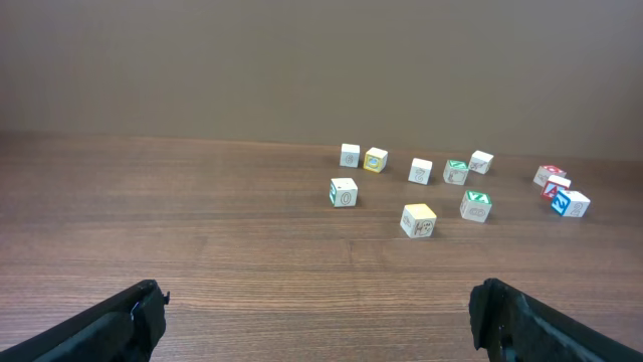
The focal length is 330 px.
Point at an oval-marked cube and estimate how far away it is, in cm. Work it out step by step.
Pixel: (418, 220)
Edges: (401, 221), (435, 221)
Size in the image = 435 − 401 = 34 px
Real size ≈ 4.1 cm
Distance from the camera = focal length × real size ÷ size in the image = 330 × 4.1 ÷ 34 = 39.8 cm
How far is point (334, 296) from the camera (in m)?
0.32
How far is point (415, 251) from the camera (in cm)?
38.3
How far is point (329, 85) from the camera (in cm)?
57.9
